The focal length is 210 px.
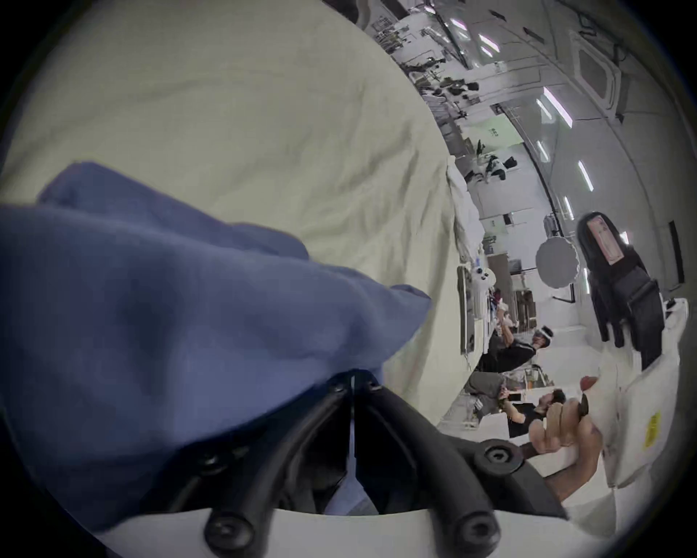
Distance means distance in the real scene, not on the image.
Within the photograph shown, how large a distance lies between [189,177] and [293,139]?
0.072m

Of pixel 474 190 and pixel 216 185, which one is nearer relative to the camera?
pixel 216 185

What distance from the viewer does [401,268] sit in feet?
0.630

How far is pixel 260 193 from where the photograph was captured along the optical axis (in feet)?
0.294

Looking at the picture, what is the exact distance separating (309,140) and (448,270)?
27.3cm

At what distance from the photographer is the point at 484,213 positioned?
12.001ft

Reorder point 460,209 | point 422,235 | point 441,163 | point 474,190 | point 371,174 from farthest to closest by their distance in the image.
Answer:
point 474,190 → point 441,163 → point 460,209 → point 422,235 → point 371,174

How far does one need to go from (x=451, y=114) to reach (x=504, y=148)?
54.14 inches

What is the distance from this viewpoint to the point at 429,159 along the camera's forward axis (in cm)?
34.2

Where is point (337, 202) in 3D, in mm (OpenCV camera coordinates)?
(-8, -54, 139)

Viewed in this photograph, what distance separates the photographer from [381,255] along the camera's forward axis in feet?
0.563

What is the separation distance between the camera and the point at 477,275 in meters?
0.437

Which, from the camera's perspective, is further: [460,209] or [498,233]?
[498,233]

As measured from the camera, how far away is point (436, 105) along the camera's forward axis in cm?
309.1

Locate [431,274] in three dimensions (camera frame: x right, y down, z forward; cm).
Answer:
(10.3, -0.6, 24.5)

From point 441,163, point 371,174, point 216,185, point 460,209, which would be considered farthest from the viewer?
point 441,163

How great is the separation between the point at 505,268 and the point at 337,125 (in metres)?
3.574

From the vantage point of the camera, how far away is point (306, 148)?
4.69 inches

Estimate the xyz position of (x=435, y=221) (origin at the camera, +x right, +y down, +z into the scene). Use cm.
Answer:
(12.9, -8.7, 28.3)

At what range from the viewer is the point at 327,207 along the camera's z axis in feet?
0.429

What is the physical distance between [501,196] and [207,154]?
16.162 ft

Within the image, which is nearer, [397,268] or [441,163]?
[397,268]

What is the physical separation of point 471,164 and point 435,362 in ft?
15.058
